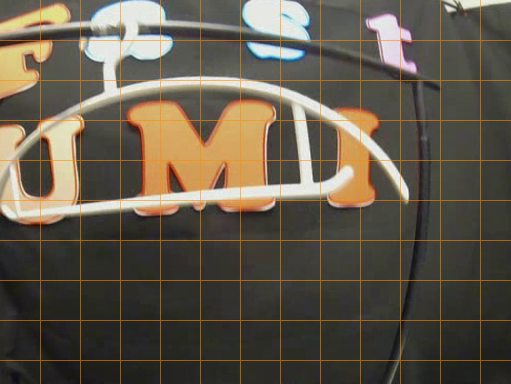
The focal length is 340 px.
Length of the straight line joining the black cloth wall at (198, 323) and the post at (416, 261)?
690 millimeters

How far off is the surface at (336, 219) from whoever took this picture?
992 millimeters

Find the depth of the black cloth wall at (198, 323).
913 millimeters

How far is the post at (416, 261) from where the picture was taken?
476 millimeters

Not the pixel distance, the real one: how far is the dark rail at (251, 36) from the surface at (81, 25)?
157 millimeters

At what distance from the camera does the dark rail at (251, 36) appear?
301 millimeters

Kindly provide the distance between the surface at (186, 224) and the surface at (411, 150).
797 millimeters

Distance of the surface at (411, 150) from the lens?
1063 millimeters

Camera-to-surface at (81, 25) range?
228 millimeters

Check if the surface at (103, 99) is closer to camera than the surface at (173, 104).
Yep

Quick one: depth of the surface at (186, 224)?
901 millimeters

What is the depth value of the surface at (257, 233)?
940 millimeters

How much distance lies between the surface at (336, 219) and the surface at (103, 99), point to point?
853 millimeters

